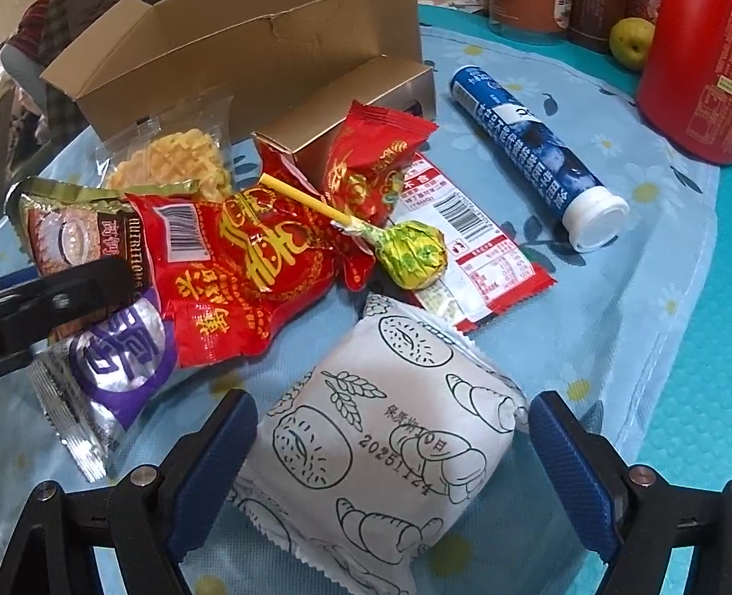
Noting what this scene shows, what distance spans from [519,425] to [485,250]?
7.8 centimetres

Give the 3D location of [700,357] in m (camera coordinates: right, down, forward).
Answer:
(0.145, 0.028, 0.122)

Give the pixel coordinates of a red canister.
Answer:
(719, 49)

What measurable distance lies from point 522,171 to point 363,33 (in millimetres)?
126

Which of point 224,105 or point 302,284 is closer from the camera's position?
point 302,284

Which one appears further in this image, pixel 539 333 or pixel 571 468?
pixel 539 333

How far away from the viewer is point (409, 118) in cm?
14.6

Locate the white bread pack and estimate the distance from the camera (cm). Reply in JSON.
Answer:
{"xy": [382, 437], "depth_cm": 10.5}

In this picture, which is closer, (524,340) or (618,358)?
(618,358)

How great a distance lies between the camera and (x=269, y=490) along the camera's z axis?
0.333ft

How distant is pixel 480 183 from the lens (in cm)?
19.4

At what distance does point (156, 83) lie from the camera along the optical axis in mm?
189

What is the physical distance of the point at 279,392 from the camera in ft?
0.50

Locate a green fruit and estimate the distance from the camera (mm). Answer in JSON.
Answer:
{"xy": [631, 43], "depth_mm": 224}

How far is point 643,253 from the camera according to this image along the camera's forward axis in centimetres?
14.0

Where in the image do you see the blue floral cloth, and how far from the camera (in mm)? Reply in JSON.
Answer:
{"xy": [622, 246], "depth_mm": 158}

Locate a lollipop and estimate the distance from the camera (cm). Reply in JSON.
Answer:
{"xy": [412, 255], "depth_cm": 14.0}

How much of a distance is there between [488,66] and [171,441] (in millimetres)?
325

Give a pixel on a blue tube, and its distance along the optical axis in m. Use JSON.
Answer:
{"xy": [534, 164], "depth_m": 0.168}

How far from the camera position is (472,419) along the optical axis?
0.11m

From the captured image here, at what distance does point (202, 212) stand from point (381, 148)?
0.291ft

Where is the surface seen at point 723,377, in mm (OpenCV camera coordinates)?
(156, 37, 114)

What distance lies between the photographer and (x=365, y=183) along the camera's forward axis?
0.492 feet
